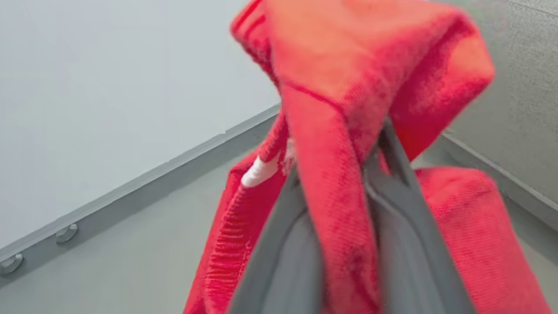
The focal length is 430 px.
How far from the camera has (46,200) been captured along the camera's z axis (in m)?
0.660

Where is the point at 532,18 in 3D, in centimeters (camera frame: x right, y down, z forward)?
(25.8, -14.0, 39.7)

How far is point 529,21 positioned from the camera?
39.9 centimetres

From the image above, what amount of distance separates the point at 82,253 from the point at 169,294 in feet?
0.604

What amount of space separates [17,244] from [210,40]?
0.398 m

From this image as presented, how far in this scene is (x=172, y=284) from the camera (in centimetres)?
65.0

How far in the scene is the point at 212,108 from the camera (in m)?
0.718

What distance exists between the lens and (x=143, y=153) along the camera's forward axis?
0.698 meters

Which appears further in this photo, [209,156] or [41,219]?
[209,156]

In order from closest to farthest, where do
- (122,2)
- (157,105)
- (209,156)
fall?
(122,2), (157,105), (209,156)

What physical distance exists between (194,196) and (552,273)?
21.57 inches

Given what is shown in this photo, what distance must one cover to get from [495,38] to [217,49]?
406 millimetres

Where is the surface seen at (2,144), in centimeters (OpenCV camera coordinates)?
(-34.7, -1.8, 58.9)

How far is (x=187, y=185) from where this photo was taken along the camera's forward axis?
2.612 feet

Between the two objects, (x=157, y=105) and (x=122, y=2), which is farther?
(x=157, y=105)

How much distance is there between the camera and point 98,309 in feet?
2.137

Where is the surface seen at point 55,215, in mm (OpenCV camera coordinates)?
(-319, 81, 679)

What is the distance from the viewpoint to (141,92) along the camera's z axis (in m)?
0.644

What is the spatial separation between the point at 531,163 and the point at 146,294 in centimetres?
53.1

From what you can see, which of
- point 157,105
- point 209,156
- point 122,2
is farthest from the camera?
point 209,156

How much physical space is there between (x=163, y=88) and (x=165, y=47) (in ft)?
0.207

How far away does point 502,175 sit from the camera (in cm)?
50.4
